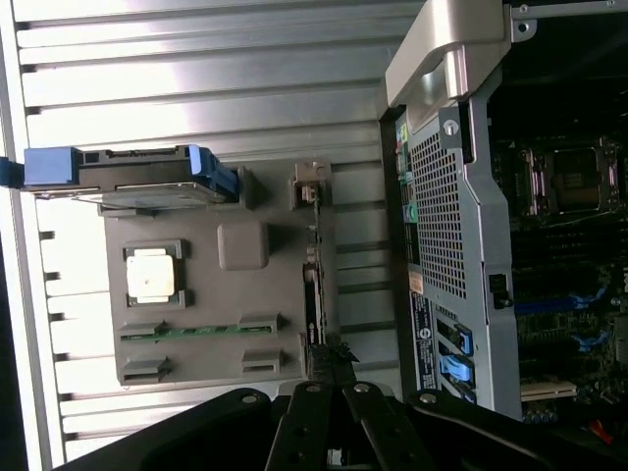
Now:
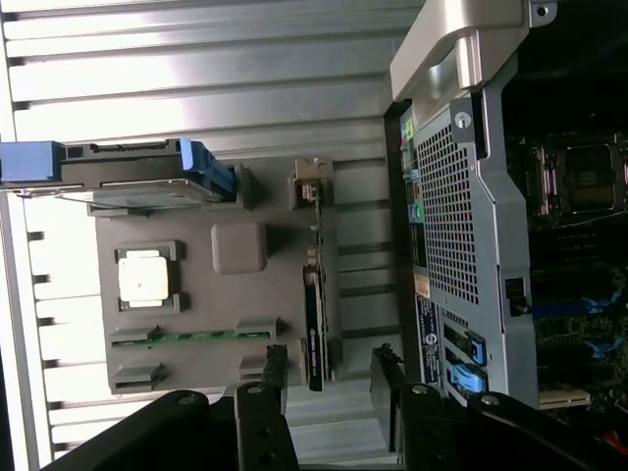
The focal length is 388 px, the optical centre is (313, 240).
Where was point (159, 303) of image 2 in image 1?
[165, 299]
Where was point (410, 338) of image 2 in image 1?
[405, 332]
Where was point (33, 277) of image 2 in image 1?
[45, 274]
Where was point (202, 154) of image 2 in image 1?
[209, 159]
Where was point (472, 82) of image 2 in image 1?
[459, 93]
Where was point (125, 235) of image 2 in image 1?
[132, 234]
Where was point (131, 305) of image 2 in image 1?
[139, 301]
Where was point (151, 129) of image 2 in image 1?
[157, 132]
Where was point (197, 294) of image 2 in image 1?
[202, 291]
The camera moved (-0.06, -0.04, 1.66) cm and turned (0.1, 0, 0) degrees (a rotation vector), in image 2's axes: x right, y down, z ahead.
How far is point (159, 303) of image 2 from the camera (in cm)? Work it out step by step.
Match in image 1: (165, 299)
Lens distortion: small
Without the rotation = (165, 299) rotated by (-0.1, 0, 0) degrees = (165, 300)
Disparity in x = 165 − 159 = 6 px, too small to triangulate
Estimated depth ≈ 33.8 cm
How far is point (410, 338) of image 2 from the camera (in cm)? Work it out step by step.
Match in image 1: (405, 332)
Lens distortion: small
Without the rotation = (405, 332) rotated by (-0.1, 0, 0) degrees = (405, 333)
Disparity in x = 405 − 410 = -5 px, too small to triangulate
Estimated depth ≈ 35.2 cm
